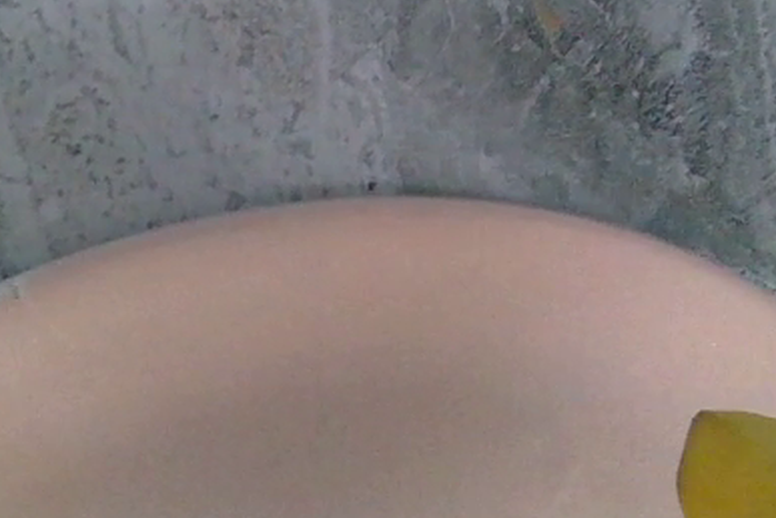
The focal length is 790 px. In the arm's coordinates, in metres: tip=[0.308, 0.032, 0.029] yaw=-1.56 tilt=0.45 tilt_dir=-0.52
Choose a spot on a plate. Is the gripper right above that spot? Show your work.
Plate: pixel (335, 420)
Going straight down, the gripper lands at: (264, 418)
Gap right in the picture: about 0.011 m
Gap up in the picture: about -0.001 m
Picture right, in the arm's axes = (cos(yaw), sin(yaw)) = (cos(-1.56), sin(-1.56)) = (0.011, -1.000)
Picture up, in the arm's axes = (-sin(yaw), cos(yaw)) = (1.000, 0.011)
Move = gap right * picture right + gap up * picture up = 0.011 * (0.011, -1.000) + (-0.001) * (1.000, 0.011) = (-0.001, -0.011) m
Goal = tip + move = (0.308, 0.032) + (-0.001, -0.011) = (0.307, 0.021) m
Distance to move = sqrt((-0.001)^2 + (-0.011)^2) = 0.011 m
Lined up (within 0.02 m)? 0.011 < 0.02, so yes
